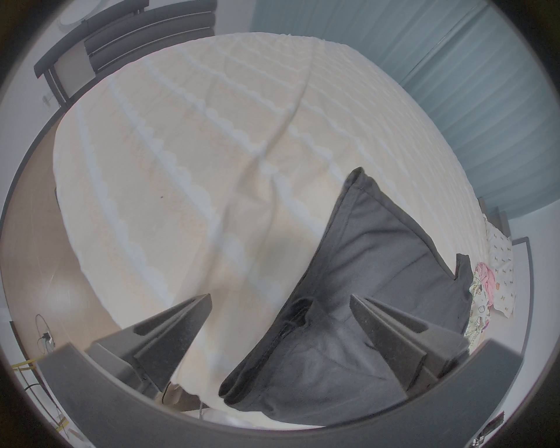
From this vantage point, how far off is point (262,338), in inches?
About 4.3 inches
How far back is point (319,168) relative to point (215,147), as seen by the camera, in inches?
About 1.1 inches
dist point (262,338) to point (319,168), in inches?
About 7.2 inches
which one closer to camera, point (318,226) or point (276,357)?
Point (276,357)
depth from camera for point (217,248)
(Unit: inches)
About 4.3 inches
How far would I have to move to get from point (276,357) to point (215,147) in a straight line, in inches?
About 8.2 inches
